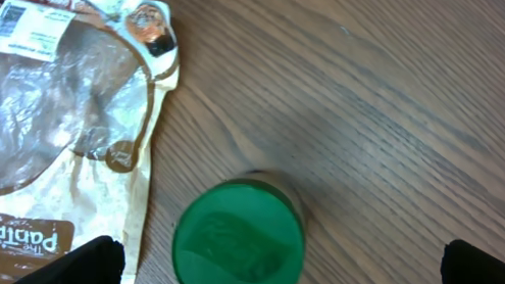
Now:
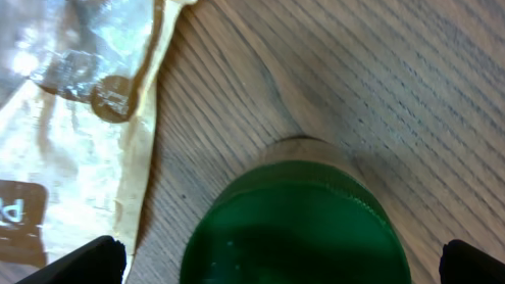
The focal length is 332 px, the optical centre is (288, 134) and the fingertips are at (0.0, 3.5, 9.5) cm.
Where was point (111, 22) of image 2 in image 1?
[119, 106]
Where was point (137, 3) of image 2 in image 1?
[136, 92]
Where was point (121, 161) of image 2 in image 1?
[127, 200]
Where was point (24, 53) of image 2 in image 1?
[63, 131]
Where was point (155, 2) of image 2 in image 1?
[148, 90]
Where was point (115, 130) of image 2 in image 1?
[123, 178]
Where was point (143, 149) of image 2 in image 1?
[142, 191]
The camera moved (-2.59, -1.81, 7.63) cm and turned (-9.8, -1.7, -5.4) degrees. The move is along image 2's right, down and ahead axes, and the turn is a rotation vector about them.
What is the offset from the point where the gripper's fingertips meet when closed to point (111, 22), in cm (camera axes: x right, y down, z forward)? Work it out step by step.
In image 1: (119, 106)
Lens distortion: small
With the camera's turn undone = (119, 106) rotated by (9.8, 1.7, 5.4) degrees = (132, 32)
Shift in x = 132 - 111 = 21 px
Pixels from centre = 132 - 288 = -156 px
Depth = (focal length * move right - pixels from centre * move ahead) / shift = (332 * (-2.59) - (-156) * 7.63) / 21 = (-859.88 - (-1190.28)) / 21 = 330.4 / 21 = 15.7 cm
Right of the camera = (x - centre x) * depth / focal length = (111 - 288) * 15.7 / 332 = -8.4 cm
Down from the camera = (y - centre y) * depth / focal length = (22 - 134) * 15.7 / 332 = -5.3 cm
From the fingertips = (right, down, depth) - fingertips = (-8.4, -5.3, 15.7) - (0.0, 3.5, 9.5) = (-8.4, -8.8, 6.2) cm
Is that point where the fingertips would close? no
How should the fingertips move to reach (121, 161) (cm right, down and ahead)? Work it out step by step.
In image 1: (127, 200)
Lens distortion: small
With the camera's turn undone = (127, 200) rotated by (9.8, 1.7, 5.4) degrees = (139, 127)
Shift in y = 127 - 161 = -34 px
Pixels from centre = 127 - 134 = -7 px
Depth = (focal length * move down - pixels from centre * move ahead) / shift = (332 * (-1.81) - (-7) * 7.63) / (-34) = (-600.92 - (-53.41)) / (-34) = -547.51 / (-34) = 16.1 cm
Right of the camera = (x - centre x) * depth / focal length = (121 - 288) * 16.1 / 332 = -8.1 cm
Down from the camera = (y - centre y) * depth / focal length = (161 - 134) * 16.1 / 332 = 1.3 cm
From the fingertips = (right, down, depth) - fingertips = (-8.1, 1.3, 16.1) - (0.0, 3.5, 9.5) = (-8.1, -2.2, 6.6) cm
Is that point where the fingertips would close? no
